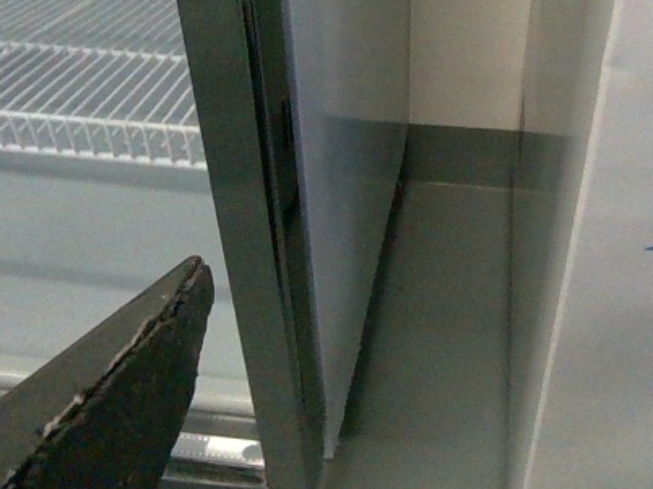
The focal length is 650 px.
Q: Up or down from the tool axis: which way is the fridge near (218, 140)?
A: down
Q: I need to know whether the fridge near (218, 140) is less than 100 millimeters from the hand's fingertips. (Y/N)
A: N
